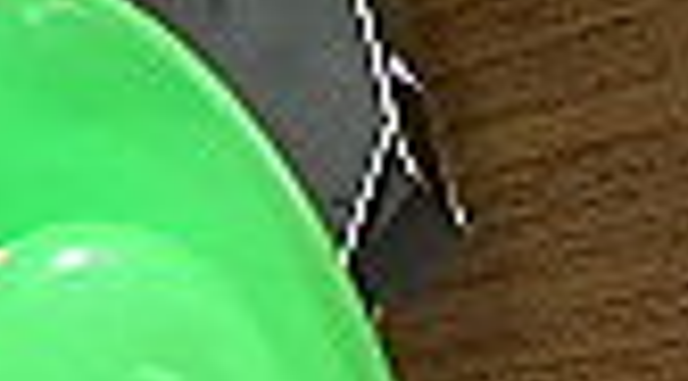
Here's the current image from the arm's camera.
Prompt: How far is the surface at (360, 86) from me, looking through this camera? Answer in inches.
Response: Approximately 19.3in.

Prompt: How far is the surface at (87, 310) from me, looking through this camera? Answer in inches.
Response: Approximately 7.1in.

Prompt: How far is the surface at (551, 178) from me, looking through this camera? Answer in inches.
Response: Approximately 30.0in.

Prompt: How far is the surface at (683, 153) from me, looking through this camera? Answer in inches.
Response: Approximately 29.7in.

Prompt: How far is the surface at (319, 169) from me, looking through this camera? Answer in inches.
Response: Approximately 19.3in.

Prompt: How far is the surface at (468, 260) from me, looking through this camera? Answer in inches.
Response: Approximately 32.1in.

